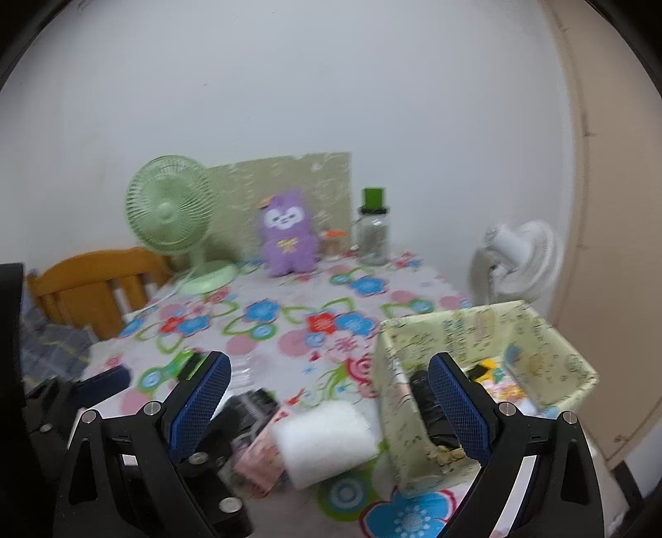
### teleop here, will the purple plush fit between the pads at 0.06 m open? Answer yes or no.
no

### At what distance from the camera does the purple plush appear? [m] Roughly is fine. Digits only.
0.58

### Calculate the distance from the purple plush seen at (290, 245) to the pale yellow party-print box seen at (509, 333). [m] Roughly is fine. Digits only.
0.47

